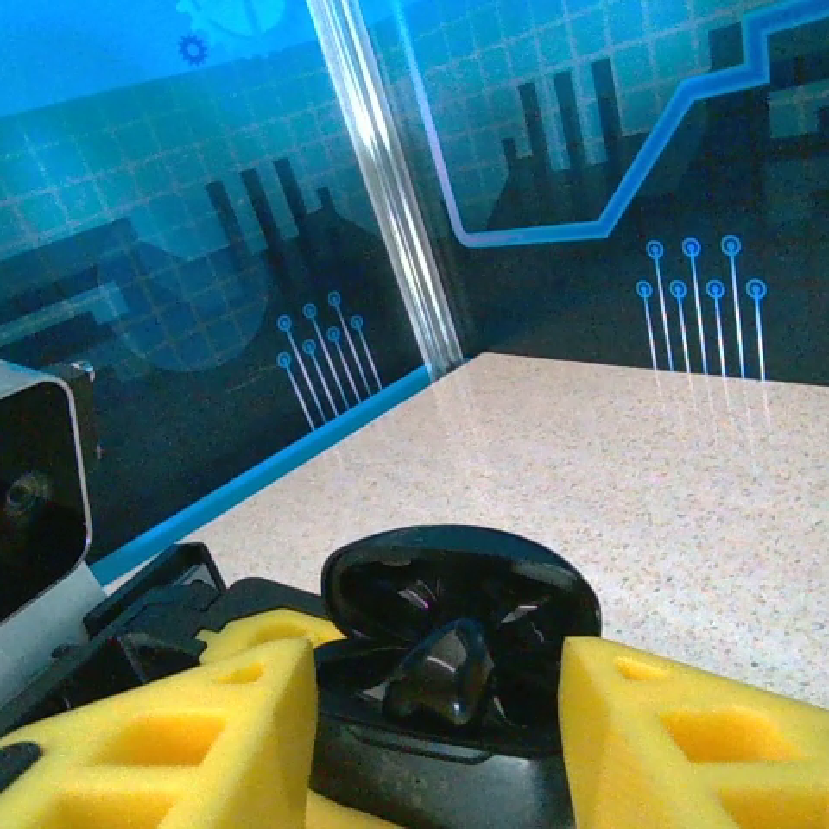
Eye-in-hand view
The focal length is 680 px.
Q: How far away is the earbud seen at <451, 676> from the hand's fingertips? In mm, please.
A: 2 mm.
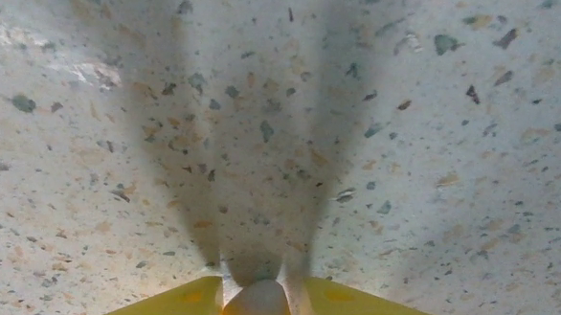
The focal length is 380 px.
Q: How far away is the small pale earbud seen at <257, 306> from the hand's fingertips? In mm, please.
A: 11 mm.
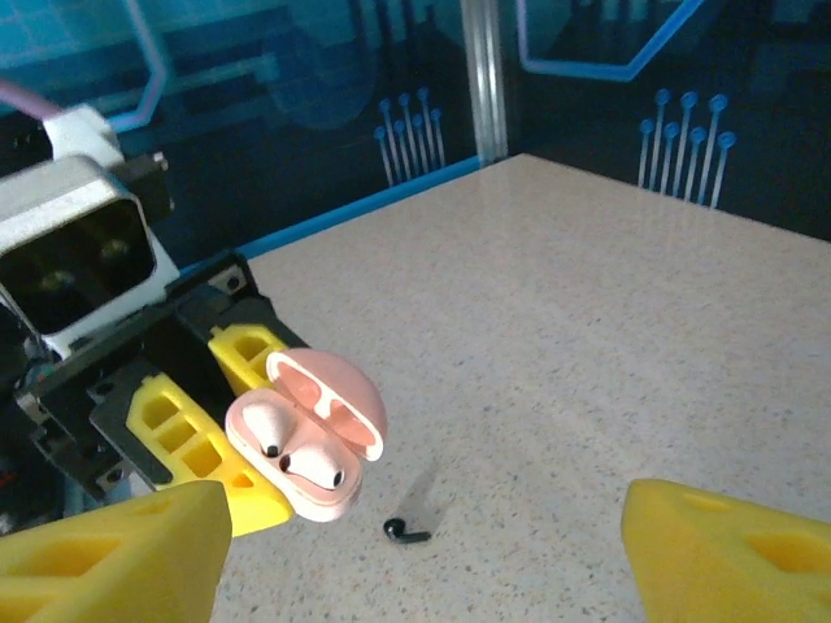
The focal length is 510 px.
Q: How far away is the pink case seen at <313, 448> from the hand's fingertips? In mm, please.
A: 66 mm.
